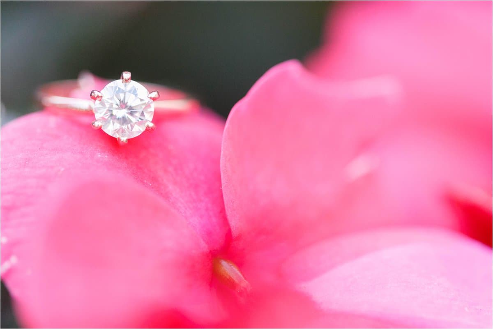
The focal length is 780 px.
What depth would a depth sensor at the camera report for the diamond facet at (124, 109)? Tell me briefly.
In camera coordinates, the diamond facet at (124, 109) has a depth of 3.5 inches.
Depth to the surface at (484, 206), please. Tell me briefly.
In this image, the depth of the surface at (484, 206) is roughly 3.5 inches.
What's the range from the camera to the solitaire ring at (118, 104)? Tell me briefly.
The solitaire ring at (118, 104) is at a depth of 3.6 inches.
